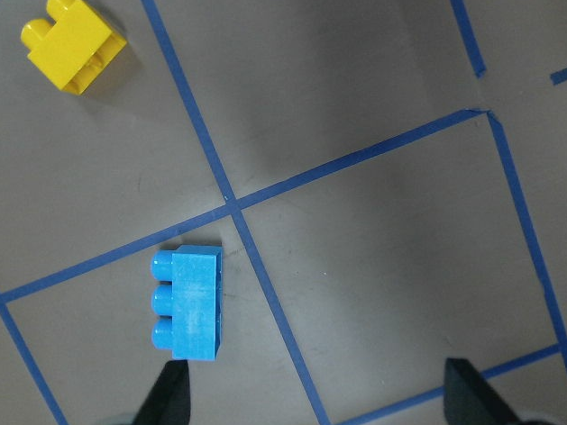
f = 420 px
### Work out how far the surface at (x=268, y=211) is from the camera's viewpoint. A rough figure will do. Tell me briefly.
Roughly 375 millimetres from the viewpoint.

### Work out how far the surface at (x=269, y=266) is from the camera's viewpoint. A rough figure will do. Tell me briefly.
Roughly 383 millimetres from the viewpoint.

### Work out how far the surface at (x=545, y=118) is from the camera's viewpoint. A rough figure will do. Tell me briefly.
Roughly 358 millimetres from the viewpoint.

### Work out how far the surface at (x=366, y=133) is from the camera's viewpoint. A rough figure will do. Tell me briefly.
Roughly 362 millimetres from the viewpoint.

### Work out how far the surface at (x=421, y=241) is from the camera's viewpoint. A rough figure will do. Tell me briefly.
Roughly 376 millimetres from the viewpoint.

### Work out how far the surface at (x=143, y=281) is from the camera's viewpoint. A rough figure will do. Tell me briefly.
Roughly 386 millimetres from the viewpoint.

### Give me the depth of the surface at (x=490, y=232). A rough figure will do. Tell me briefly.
Maybe 374 millimetres.

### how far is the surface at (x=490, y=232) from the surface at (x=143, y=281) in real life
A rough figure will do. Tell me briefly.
Roughly 319 millimetres.

